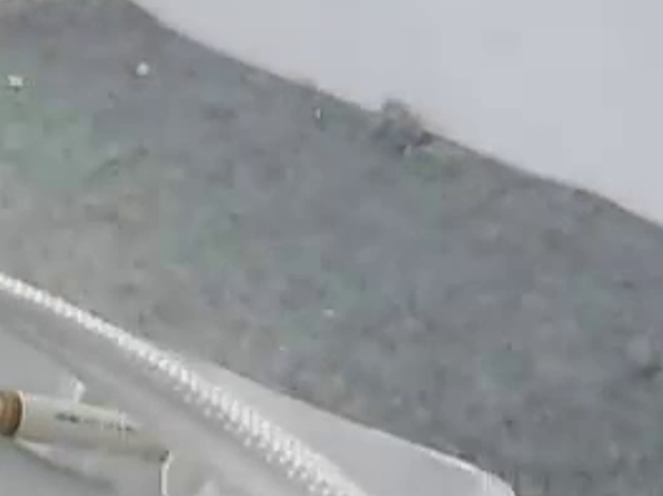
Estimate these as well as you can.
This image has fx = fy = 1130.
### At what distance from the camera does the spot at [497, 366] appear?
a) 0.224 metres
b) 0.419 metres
b) 0.419 metres

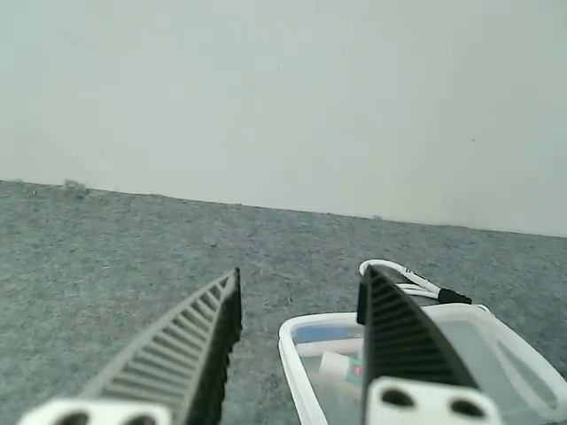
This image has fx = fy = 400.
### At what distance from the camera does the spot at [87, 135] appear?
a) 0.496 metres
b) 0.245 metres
a) 0.496 metres

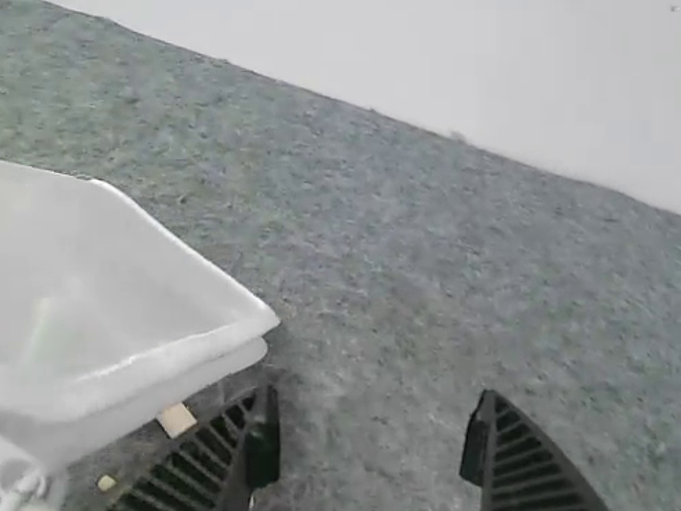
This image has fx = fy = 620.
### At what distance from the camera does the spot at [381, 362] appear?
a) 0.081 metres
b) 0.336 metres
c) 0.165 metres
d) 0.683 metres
b) 0.336 metres

